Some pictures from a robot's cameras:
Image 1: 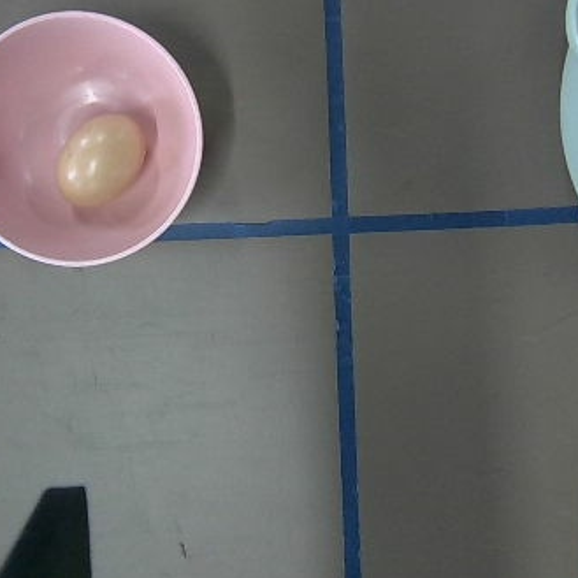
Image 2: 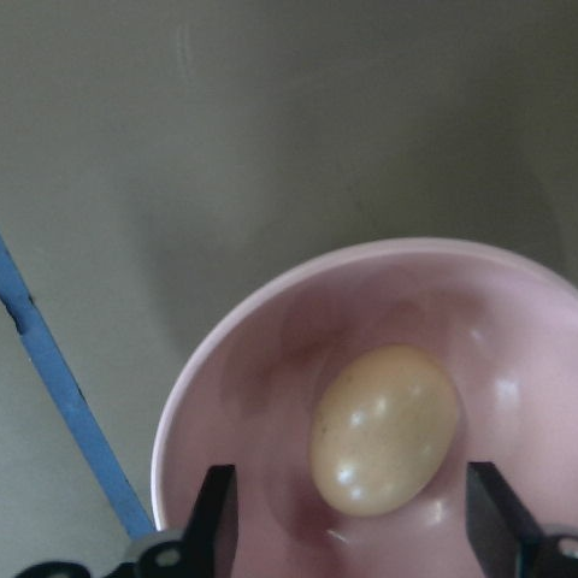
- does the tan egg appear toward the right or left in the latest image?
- right
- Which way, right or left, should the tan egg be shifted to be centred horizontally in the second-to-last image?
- right
